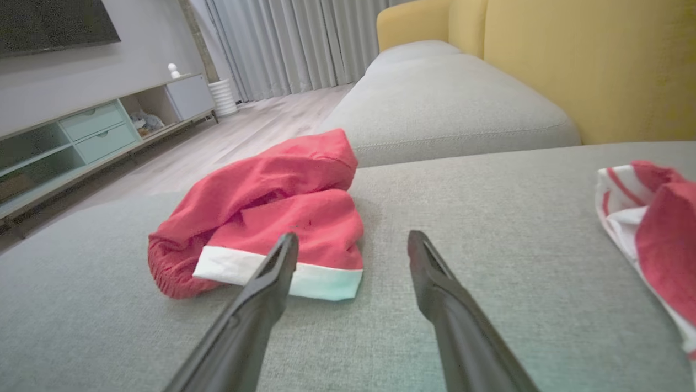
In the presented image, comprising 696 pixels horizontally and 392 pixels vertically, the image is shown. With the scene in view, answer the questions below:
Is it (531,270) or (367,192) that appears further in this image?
(367,192)

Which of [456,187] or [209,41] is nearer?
[456,187]

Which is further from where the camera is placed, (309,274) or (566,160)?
(566,160)

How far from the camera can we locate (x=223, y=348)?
0.061 m

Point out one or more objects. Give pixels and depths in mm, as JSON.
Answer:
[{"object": "low cabinet", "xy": [79, 135], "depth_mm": 1670}]

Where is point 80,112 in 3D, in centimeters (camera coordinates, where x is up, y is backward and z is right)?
(52.4, -169.2, -167.7)

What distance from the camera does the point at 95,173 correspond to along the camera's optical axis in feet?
7.113

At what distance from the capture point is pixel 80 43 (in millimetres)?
1932

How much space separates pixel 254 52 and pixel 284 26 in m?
0.500

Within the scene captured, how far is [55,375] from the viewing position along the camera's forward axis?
167 millimetres

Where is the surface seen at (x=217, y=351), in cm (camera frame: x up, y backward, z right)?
(-3.6, -6.0, -3.0)

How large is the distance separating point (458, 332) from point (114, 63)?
3110 mm

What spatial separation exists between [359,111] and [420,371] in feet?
2.042

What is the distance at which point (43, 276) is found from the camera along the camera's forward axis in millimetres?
275

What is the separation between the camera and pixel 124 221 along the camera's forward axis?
356mm

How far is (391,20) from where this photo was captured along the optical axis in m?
2.526

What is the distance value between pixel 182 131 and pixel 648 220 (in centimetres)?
343.6

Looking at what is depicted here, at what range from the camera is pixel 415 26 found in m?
2.424
